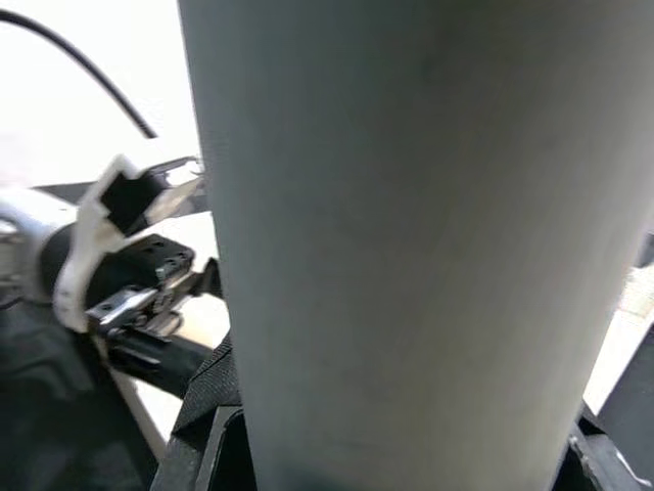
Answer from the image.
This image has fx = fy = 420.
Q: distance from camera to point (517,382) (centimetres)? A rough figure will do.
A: 5
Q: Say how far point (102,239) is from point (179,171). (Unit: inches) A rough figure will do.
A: 2
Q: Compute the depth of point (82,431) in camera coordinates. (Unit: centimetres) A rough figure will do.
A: 22
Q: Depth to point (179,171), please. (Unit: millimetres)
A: 189
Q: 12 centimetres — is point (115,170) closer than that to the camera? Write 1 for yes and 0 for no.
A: 0
